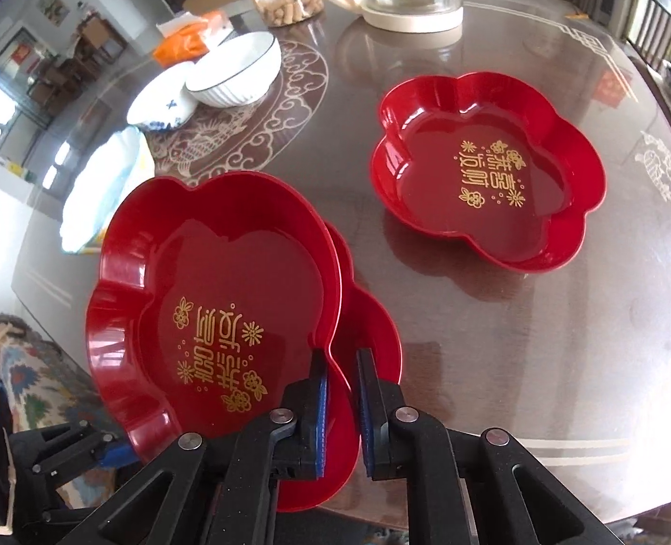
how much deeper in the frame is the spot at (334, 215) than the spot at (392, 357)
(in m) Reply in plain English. The camera's distance to the spot at (334, 215) is greater than its distance to the spot at (392, 357) by 0.08 m.
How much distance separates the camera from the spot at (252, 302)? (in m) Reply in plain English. Seen from the camera, the spot at (252, 302) lies at a depth of 0.15 m.
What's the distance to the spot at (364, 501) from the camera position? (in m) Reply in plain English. Looking through the camera, the spot at (364, 501) is about 0.16 m away.
